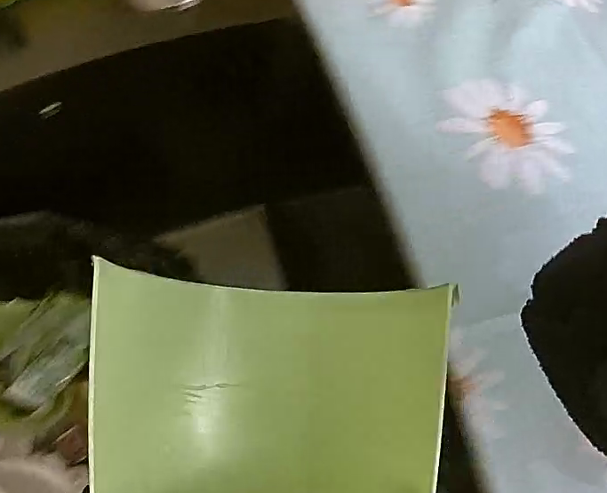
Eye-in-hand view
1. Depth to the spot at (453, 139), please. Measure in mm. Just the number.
236
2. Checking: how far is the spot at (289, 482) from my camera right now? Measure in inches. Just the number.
4.0
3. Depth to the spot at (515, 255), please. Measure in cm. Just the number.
21.9
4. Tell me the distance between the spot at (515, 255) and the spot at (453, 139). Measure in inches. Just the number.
2.3
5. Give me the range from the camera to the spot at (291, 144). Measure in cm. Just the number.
34.7
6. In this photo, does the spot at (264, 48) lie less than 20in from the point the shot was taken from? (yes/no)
Yes
